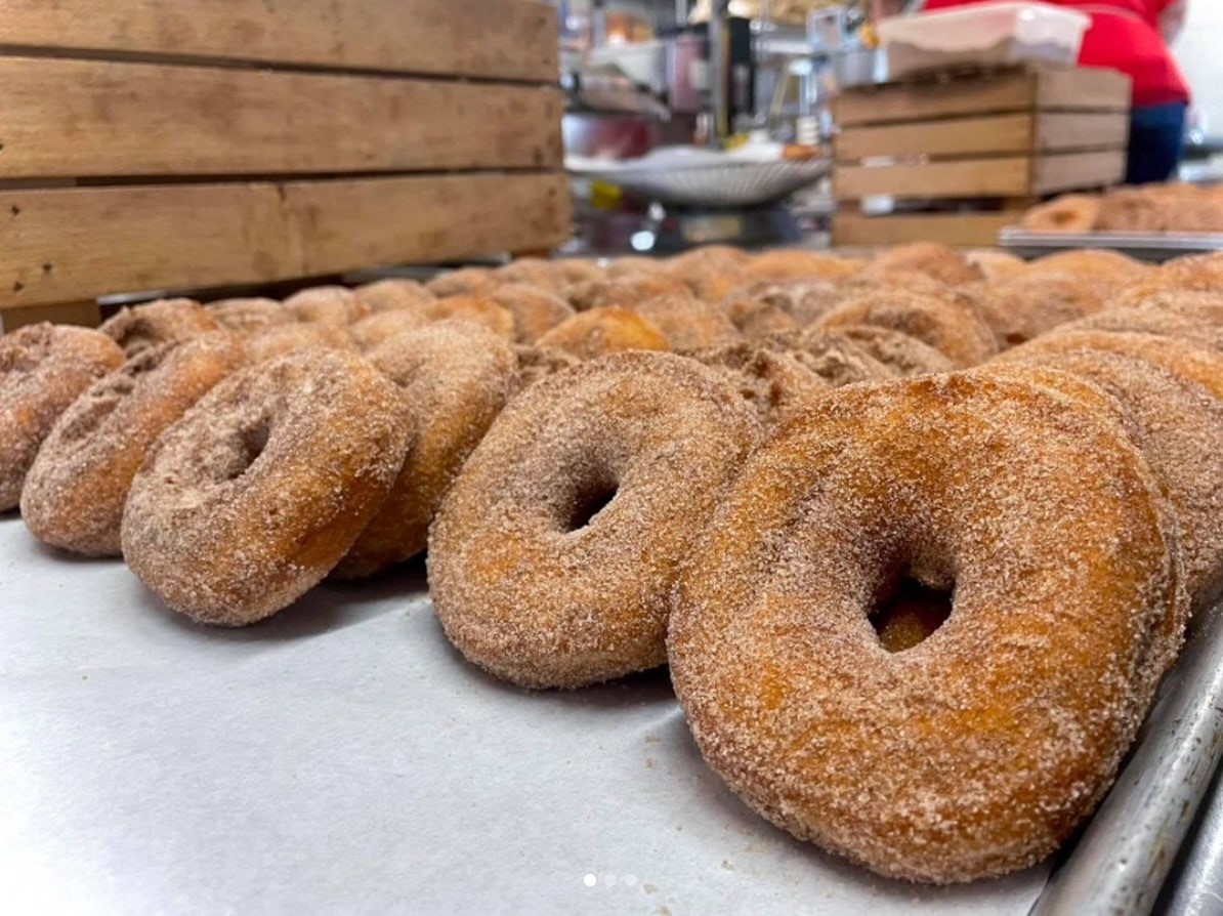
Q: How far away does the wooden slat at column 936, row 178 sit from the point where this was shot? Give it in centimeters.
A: 206.9 centimeters.
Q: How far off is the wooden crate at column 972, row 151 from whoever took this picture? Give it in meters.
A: 2.039 meters.
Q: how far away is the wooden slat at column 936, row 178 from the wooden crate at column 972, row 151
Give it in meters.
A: 0.063 meters.
